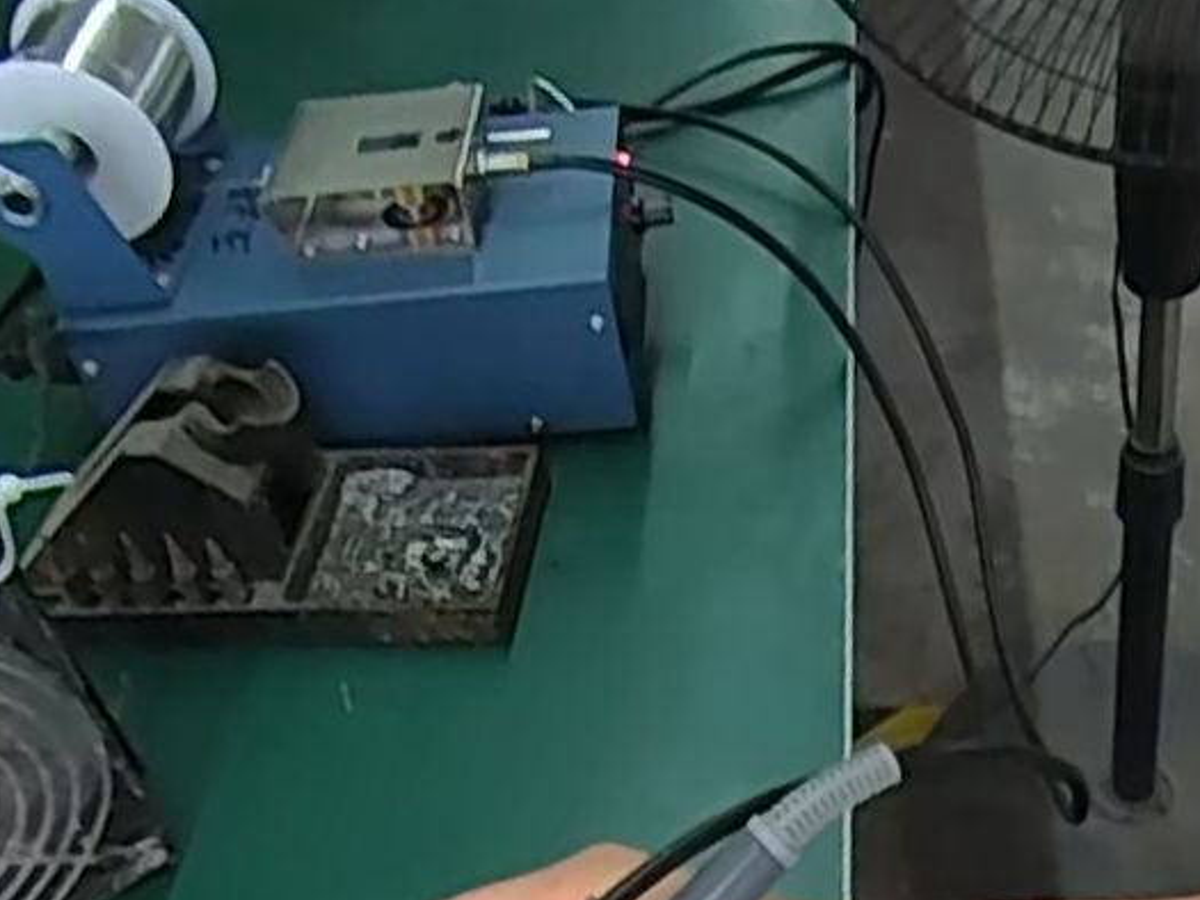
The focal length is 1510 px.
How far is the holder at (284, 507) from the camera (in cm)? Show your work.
Endpoints: (57, 500), (538, 538)
Physical size ≈ 15.1 cm
Size in pixels = √((538 - 57)² + (538 - 500)²) = 482 px
Distance from the camera = focal length · physical size / size in pixels = 1510 · 15.1 / 482 = 47.3 cm
